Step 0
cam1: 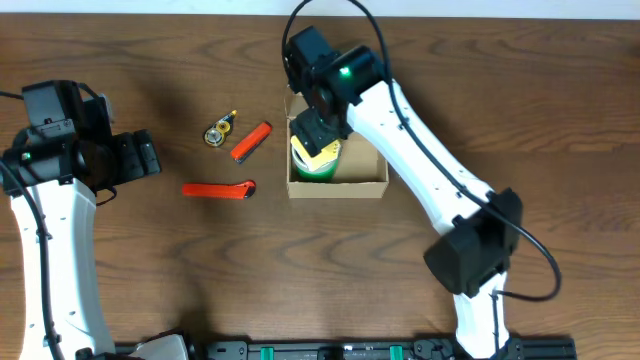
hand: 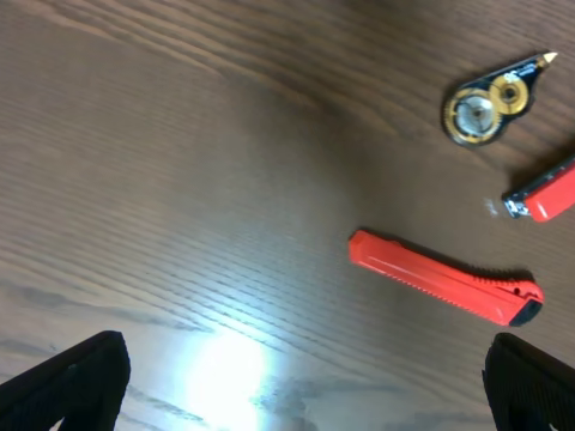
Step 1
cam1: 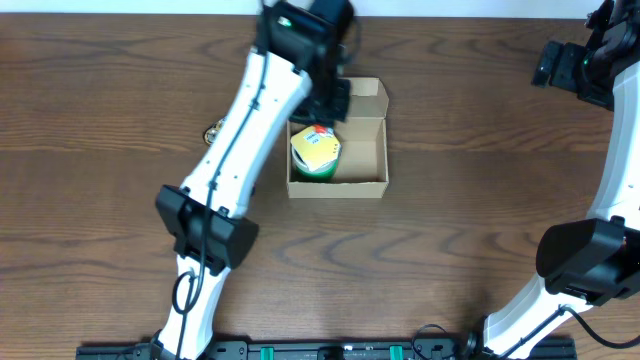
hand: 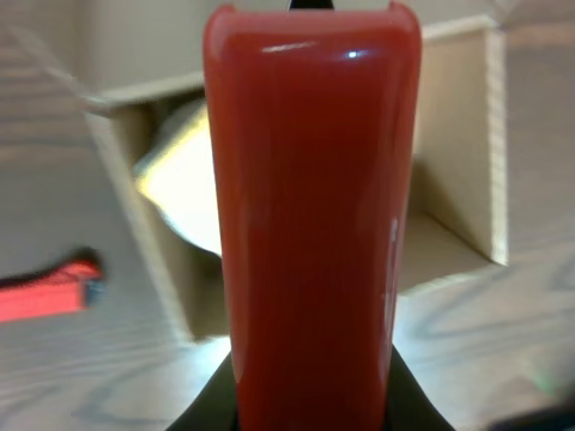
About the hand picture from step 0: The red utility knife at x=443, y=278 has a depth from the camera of 27.8 centimetres.
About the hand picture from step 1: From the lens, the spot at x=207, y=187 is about 19.6 centimetres away.
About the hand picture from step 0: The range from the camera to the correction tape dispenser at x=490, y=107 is 27.4 centimetres.
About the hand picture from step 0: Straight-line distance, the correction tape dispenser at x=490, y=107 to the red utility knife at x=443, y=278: 12.8 centimetres.
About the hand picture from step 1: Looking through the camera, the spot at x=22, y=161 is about 27.3 centimetres away.
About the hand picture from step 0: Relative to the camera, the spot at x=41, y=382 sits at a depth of 6.9 centimetres.
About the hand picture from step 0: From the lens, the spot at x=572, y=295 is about 29.1 centimetres away.
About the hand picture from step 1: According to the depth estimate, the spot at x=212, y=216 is 20.3 centimetres from the camera.
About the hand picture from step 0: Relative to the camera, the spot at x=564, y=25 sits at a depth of 28.5 centimetres.
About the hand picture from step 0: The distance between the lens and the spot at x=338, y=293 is 29.1 centimetres.
